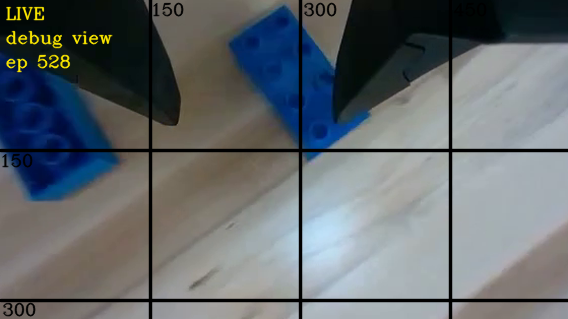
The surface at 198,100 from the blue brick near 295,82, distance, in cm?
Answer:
Straight line: 4.9 centimetres.
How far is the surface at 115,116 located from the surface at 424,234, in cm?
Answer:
Looks like 15.8 centimetres.
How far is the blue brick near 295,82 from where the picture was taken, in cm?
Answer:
Looks like 14.7 centimetres.
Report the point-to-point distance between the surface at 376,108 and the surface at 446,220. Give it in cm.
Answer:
roughly 6.4 centimetres
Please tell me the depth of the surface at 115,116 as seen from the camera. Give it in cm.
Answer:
15.8 centimetres, roughly.
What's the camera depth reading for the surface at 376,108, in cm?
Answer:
It's about 16.3 centimetres away.
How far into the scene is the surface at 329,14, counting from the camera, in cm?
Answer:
Looks like 16.9 centimetres.
